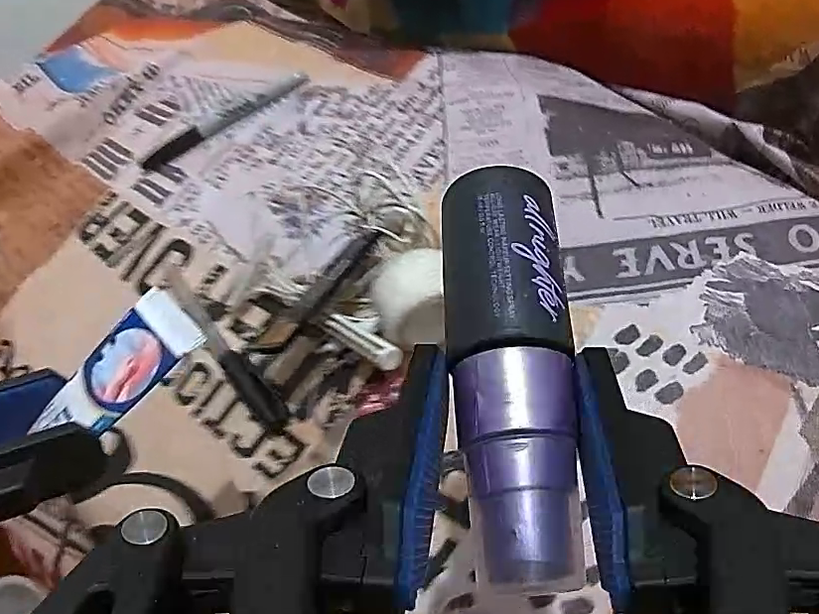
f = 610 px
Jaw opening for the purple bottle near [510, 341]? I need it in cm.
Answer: 2.2
